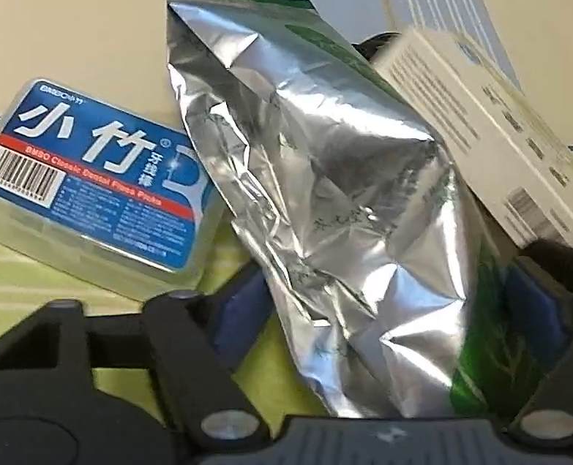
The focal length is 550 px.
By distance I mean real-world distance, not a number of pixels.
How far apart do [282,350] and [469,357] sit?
0.259ft

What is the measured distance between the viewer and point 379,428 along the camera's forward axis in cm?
6.6

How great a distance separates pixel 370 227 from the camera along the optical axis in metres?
0.14

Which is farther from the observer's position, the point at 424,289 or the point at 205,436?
the point at 424,289

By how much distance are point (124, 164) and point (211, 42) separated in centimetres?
4.7

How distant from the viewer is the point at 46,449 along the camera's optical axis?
6.0cm

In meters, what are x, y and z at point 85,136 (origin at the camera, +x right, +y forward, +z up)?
(-0.067, 0.171, 0.029)

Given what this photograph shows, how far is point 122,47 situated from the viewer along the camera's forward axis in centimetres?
22.6

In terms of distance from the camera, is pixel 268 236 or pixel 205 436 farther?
pixel 268 236

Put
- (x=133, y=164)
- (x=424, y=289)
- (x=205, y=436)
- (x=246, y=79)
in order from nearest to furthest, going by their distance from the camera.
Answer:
(x=205, y=436), (x=424, y=289), (x=246, y=79), (x=133, y=164)

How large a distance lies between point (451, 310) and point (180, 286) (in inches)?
3.21

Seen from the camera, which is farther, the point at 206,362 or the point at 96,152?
the point at 96,152

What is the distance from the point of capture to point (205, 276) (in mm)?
193

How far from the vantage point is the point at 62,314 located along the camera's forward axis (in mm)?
97

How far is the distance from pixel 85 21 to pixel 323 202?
15.9 centimetres

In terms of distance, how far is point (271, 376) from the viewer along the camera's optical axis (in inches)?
7.14

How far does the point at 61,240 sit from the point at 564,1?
383 millimetres

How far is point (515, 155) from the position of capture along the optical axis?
0.17 metres

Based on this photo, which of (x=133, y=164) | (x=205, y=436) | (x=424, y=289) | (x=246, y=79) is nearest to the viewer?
(x=205, y=436)

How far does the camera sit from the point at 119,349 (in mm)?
101

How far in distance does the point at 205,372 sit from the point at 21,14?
0.694 ft

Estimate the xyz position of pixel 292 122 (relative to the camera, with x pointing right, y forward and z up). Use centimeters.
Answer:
(0.1, 14.3, 2.9)

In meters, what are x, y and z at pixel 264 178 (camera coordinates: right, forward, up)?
(-0.006, 0.149, 0.015)
